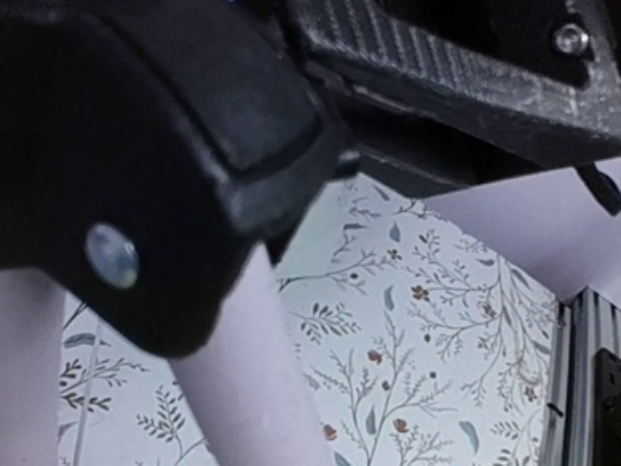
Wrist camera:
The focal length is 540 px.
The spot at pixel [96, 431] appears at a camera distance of 10 inches.
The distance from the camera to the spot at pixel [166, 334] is 2 inches.
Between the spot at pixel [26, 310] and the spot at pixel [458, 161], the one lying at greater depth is the spot at pixel [458, 161].
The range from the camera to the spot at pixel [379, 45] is 3 inches.
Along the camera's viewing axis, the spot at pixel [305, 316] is 15 inches out.
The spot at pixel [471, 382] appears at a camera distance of 16 inches.
